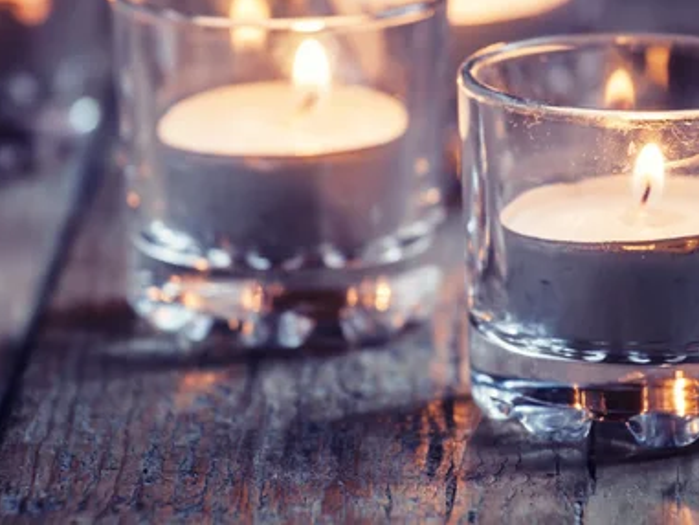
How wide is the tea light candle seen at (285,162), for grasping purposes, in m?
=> 0.038 m
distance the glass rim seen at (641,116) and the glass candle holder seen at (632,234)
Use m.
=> 0.018 m
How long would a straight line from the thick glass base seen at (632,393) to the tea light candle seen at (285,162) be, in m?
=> 0.073 m
